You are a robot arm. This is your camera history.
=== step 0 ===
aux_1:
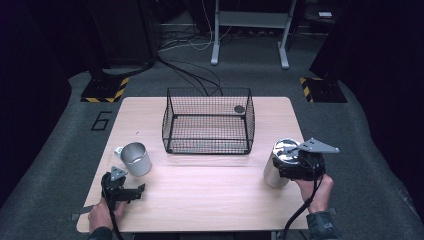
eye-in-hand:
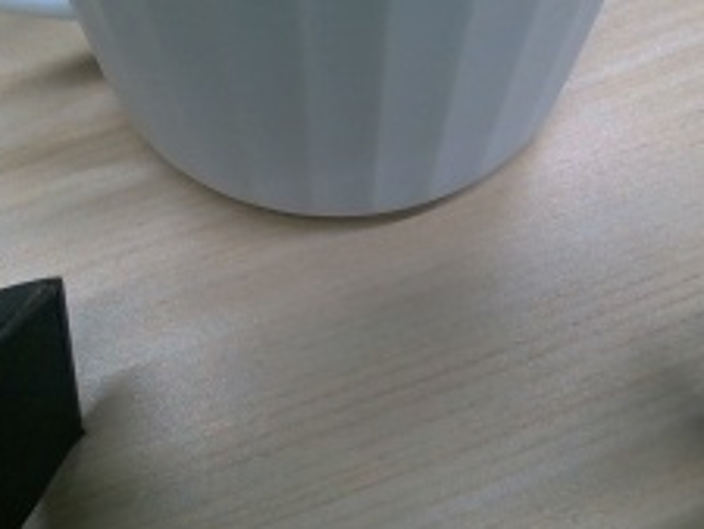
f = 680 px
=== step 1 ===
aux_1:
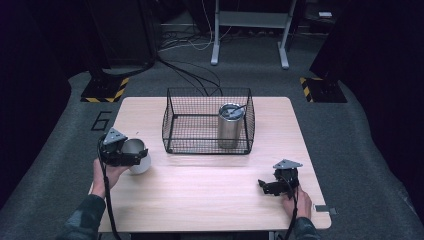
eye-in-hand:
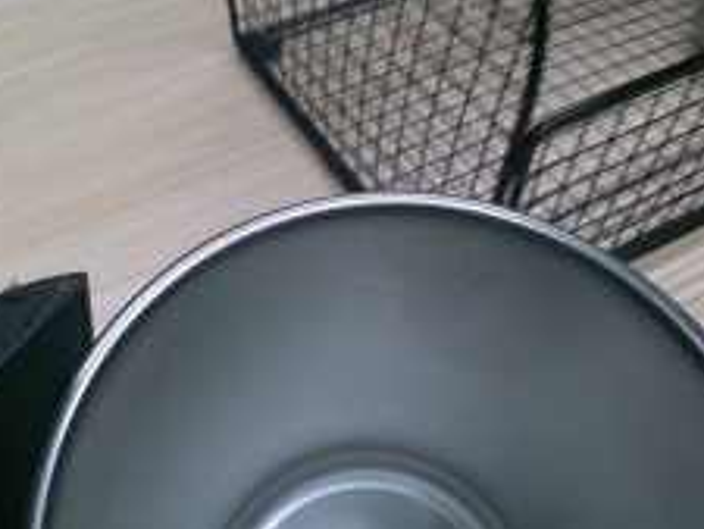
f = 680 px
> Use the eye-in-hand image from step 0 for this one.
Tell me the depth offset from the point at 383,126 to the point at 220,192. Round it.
1 inch
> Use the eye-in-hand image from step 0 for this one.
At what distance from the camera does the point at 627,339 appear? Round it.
4 inches
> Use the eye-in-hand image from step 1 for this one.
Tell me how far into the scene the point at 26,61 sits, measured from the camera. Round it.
14 inches
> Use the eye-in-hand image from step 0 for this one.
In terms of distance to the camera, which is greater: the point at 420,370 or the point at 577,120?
The point at 577,120
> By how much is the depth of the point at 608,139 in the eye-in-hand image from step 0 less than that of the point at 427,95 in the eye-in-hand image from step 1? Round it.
8 inches
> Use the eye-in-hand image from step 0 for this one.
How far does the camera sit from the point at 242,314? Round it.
4 inches
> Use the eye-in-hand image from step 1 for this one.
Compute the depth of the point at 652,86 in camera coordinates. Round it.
7 inches
